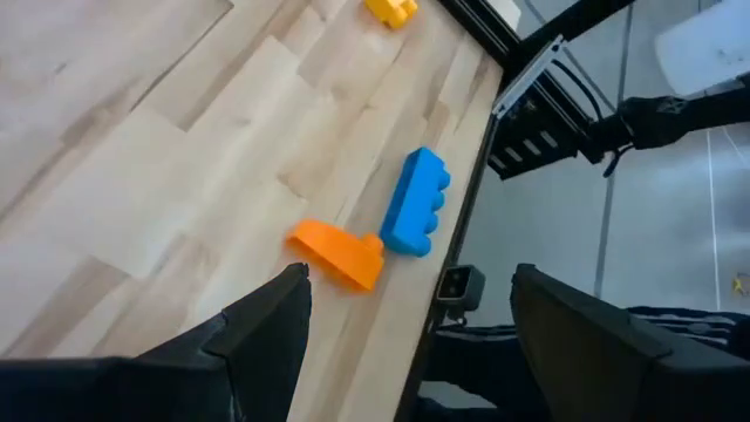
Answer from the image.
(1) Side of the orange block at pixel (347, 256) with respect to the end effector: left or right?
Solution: left
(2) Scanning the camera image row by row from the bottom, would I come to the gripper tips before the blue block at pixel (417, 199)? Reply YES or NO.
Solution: YES
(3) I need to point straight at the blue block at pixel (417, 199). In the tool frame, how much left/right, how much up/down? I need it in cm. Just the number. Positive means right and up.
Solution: 3.4, -7.9
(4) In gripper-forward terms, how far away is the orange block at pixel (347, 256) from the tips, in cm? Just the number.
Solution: 23.8
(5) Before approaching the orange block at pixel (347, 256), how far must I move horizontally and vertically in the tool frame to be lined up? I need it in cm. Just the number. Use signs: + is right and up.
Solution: -4.1, -10.9
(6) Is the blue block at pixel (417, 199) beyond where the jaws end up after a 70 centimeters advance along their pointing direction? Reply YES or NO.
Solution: NO
